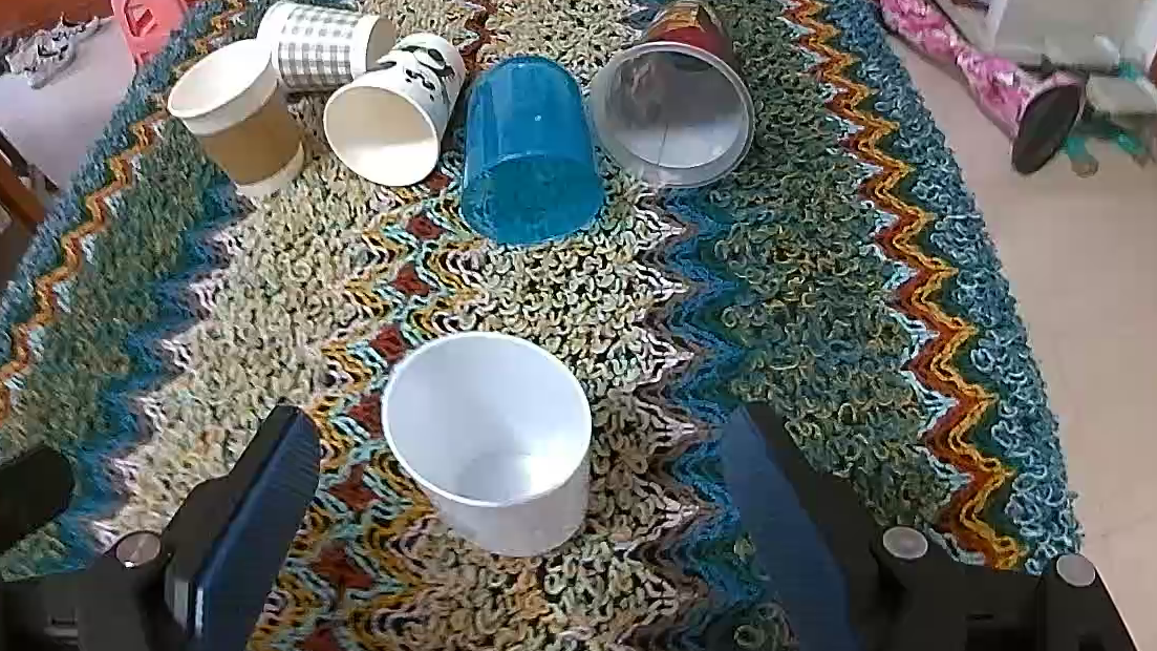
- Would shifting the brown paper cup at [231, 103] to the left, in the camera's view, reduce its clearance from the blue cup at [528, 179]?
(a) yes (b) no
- (b) no
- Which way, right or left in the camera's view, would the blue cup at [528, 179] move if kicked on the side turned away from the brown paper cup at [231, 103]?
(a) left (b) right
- (a) left
